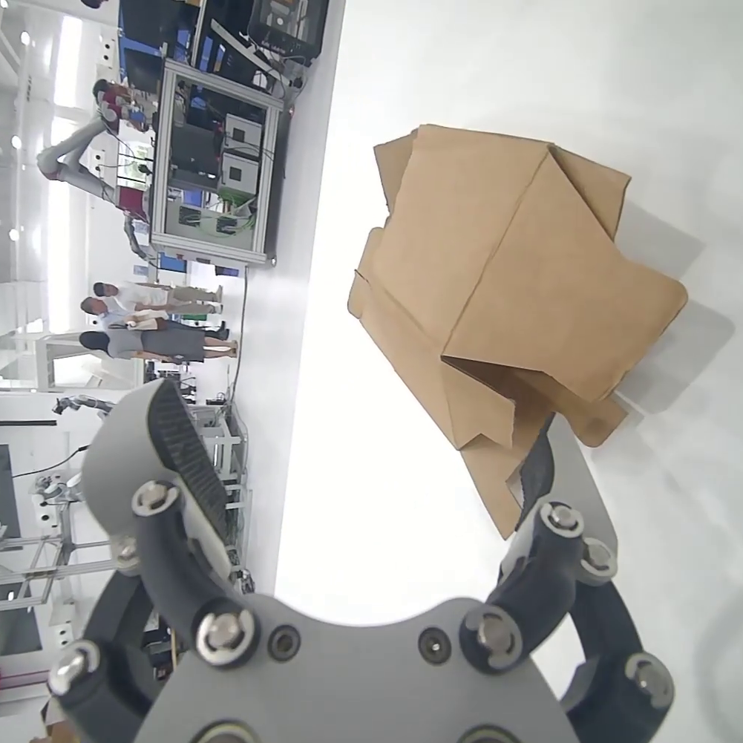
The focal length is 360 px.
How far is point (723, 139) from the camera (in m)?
0.105
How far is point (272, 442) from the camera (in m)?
2.948
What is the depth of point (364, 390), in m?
0.319
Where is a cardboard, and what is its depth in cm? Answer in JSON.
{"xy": [495, 289], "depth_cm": 12.9}
